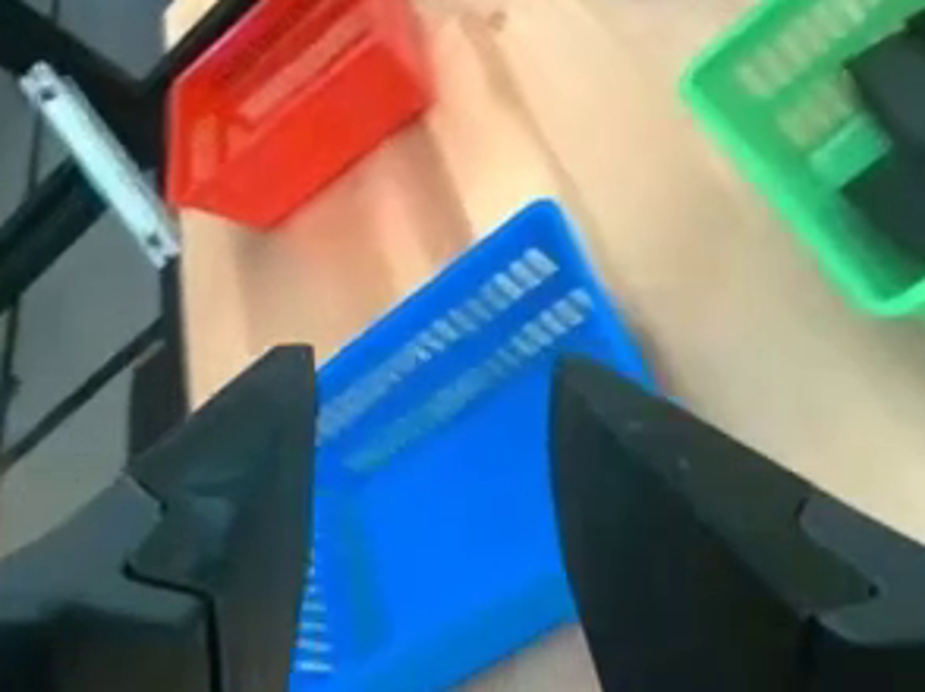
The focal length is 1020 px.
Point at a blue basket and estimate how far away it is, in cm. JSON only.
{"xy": [442, 517], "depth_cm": 37.0}
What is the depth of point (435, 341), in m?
0.364
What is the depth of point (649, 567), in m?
0.079
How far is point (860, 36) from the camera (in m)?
0.313
